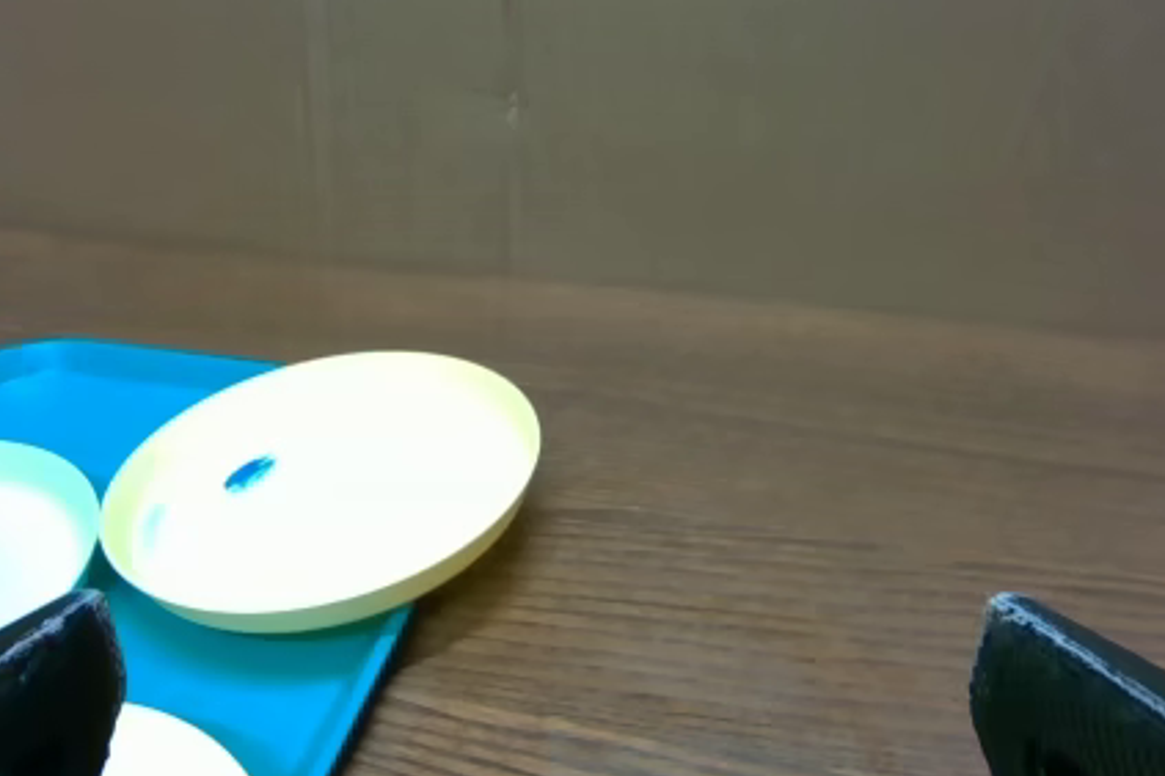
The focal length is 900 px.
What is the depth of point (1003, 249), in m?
0.570
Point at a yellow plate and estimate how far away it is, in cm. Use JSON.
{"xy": [326, 485], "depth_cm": 40.6}
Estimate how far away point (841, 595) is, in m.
0.360
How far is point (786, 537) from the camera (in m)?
0.391
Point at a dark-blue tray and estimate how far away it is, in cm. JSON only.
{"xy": [75, 397], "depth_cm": 48.4}
